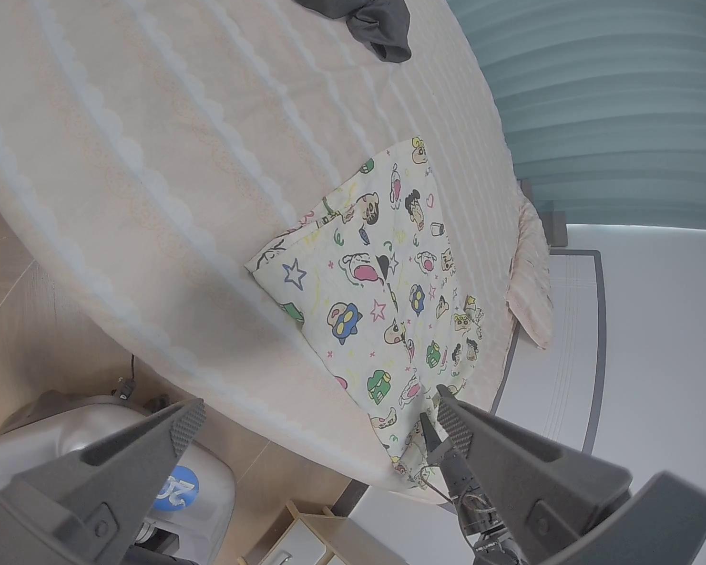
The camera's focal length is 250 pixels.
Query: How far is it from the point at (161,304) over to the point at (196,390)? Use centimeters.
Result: About 8.2 centimeters.
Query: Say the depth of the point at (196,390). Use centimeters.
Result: About 17.4 centimeters.
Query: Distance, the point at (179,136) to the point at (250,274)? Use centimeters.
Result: About 12.5 centimeters.
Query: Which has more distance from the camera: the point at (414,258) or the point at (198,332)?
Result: The point at (414,258).
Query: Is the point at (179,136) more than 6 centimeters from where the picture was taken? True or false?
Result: True.
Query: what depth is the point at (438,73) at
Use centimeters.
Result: About 48.1 centimeters.
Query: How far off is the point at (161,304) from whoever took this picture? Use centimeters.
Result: About 14.6 centimeters.
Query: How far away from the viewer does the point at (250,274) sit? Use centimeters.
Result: About 19.4 centimeters.
